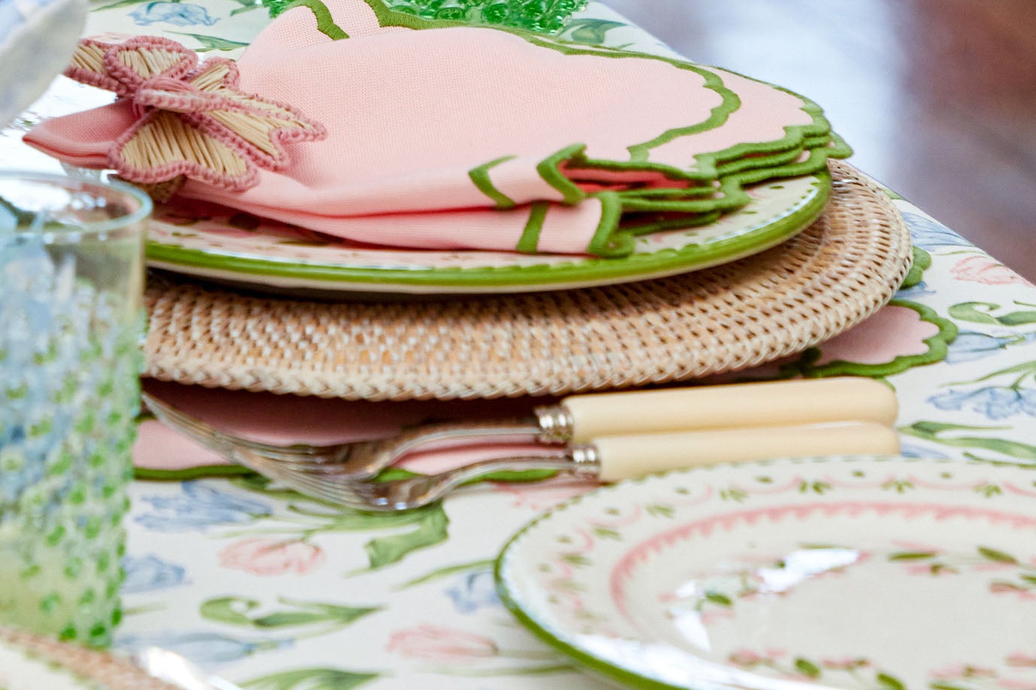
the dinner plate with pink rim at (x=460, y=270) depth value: 979 millimetres
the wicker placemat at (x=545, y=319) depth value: 988 millimetres
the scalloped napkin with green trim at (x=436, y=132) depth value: 1076 millimetres
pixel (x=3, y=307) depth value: 807 millimetres
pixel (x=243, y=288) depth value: 1007 millimetres
